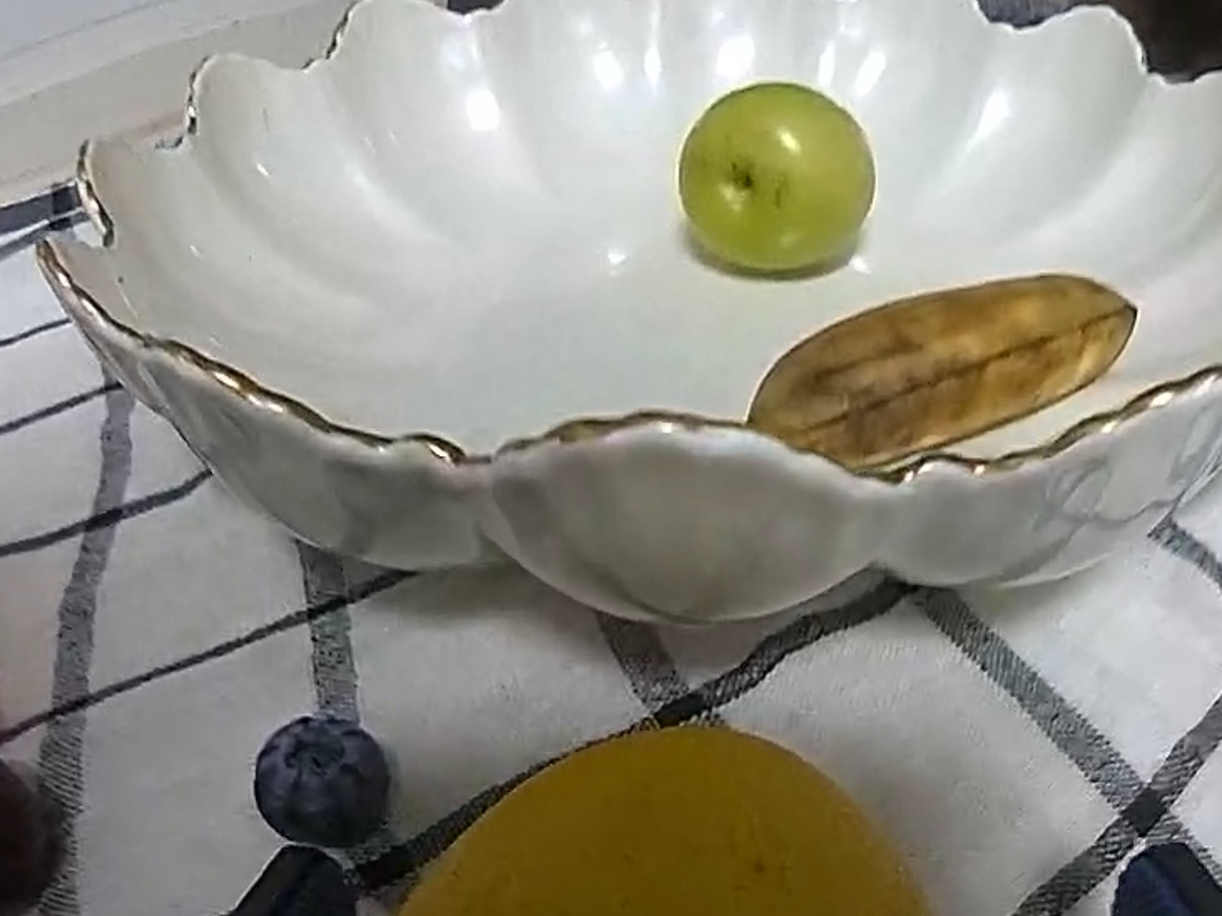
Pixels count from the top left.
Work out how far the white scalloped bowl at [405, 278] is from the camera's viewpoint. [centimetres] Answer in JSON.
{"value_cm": 25.5}
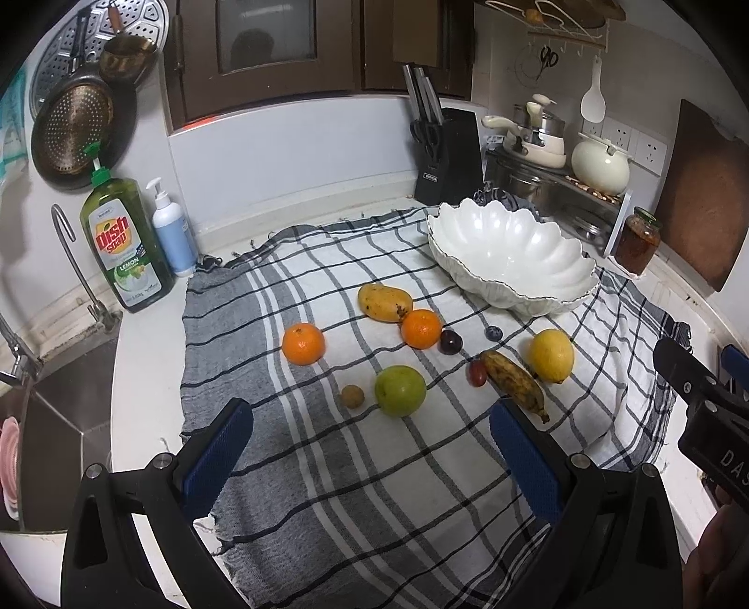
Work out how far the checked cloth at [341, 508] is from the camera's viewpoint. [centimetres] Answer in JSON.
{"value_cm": 20.5}
